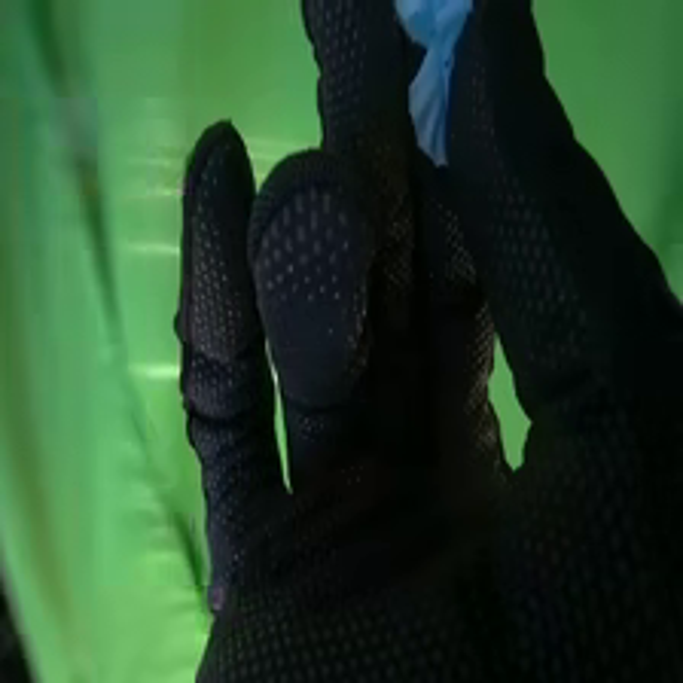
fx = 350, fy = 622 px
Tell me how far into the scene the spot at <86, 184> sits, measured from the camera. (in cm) 63 cm
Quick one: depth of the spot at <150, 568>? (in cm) 78 cm
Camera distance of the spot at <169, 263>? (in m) 0.66 m
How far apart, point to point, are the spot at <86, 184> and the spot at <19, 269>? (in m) 0.19 m
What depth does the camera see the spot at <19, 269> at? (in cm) 67 cm
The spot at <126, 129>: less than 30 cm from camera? no
